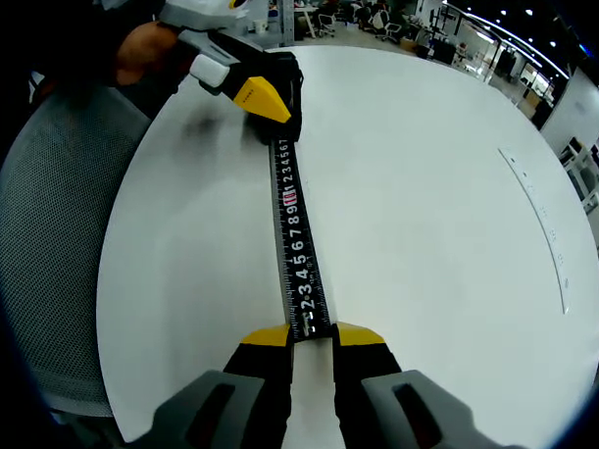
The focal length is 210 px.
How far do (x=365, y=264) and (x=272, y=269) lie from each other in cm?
6.7

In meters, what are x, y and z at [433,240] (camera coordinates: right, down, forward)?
(0.112, 0.013, 0.147)

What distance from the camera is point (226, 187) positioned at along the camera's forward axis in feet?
0.587

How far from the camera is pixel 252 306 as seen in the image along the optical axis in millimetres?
132

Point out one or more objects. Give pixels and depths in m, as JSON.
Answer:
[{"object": "blade", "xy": [293, 222], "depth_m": 0.150}]

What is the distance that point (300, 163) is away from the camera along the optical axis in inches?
7.41

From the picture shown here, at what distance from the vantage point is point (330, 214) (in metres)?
0.162

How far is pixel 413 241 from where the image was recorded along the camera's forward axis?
5.83 inches

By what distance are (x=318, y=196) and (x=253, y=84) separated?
0.109 meters

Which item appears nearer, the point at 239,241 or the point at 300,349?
the point at 300,349

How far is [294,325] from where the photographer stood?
0.112m

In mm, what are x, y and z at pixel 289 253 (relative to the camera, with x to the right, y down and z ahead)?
(-7, 19, 137)

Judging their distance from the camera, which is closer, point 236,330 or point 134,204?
point 236,330

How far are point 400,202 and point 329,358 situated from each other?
0.136 meters

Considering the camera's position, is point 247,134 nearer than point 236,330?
No

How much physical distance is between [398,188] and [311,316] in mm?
133

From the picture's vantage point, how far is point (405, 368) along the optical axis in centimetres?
10.5

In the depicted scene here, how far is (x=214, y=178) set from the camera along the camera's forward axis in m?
0.185
